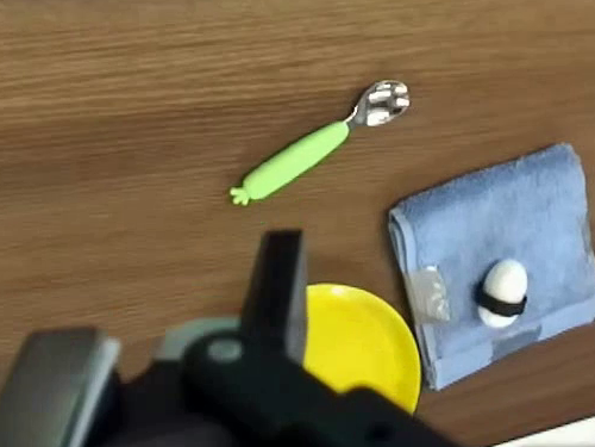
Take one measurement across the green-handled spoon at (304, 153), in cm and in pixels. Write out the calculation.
Actual size: about 15.1 cm
Opposite edges: (233, 202), (406, 86)
Size in the image = sqrt((406 - 233)^2 + (202 - 86)^2) = 208 px
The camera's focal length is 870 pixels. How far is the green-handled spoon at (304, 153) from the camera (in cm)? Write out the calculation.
Depth = focal length * actual size / size in the image = 870 * 15.1 / 208 = 63.2 cm
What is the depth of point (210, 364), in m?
0.107
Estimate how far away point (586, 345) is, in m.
0.788
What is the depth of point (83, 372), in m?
0.103
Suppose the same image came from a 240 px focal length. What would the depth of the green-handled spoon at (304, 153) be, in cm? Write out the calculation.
Depth = focal length * actual size / size in the image = 240 * 15.1 / 208 = 17.4 cm
